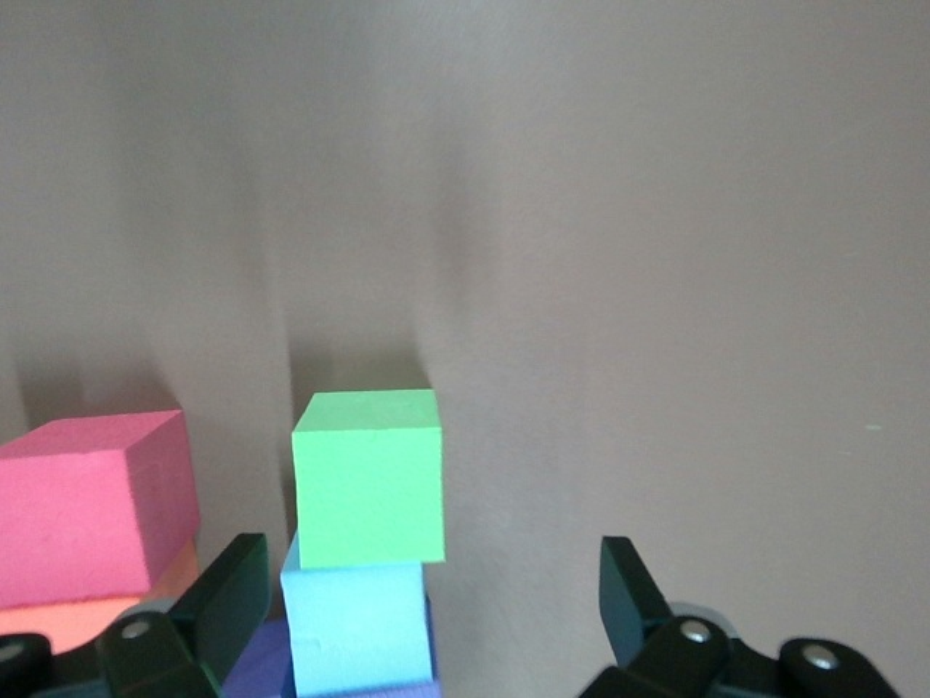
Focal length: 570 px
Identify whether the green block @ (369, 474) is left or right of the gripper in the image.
Left.
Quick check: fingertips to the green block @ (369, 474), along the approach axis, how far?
56 mm forward.
